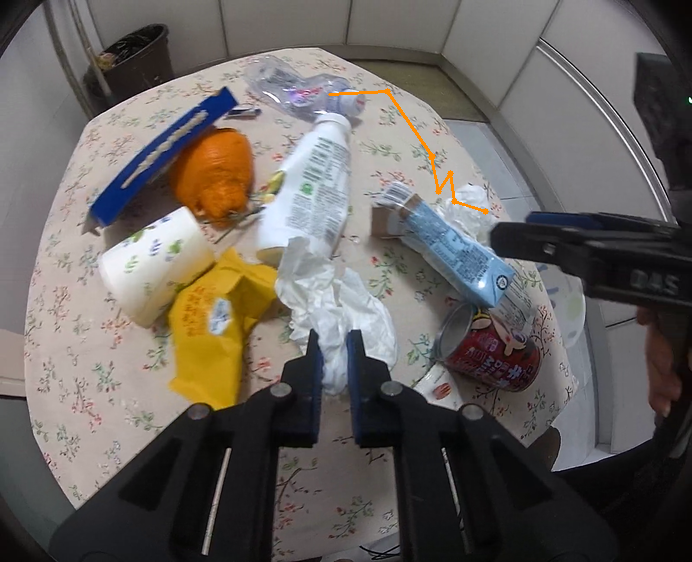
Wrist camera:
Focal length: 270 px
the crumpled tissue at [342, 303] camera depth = 13.3 centimeters
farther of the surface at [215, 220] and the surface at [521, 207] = the surface at [521, 207]
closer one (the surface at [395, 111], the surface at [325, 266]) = the surface at [325, 266]
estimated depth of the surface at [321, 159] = 20.6 centimeters
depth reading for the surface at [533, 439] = 17.1 centimeters
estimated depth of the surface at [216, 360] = 14.9 centimeters
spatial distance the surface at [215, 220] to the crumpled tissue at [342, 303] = 13.9 centimeters
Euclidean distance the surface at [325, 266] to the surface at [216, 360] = 9.1 centimeters
